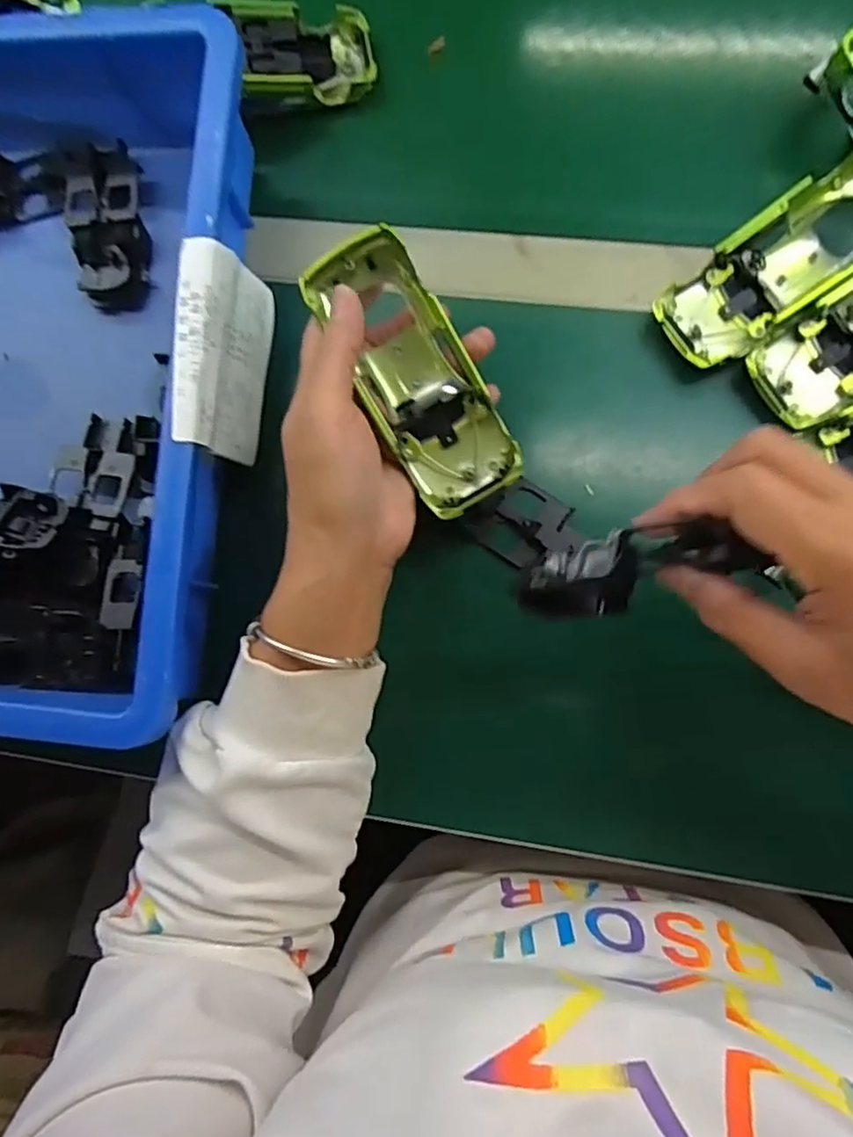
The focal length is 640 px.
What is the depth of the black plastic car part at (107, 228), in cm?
38.2
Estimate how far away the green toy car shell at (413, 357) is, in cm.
31.0
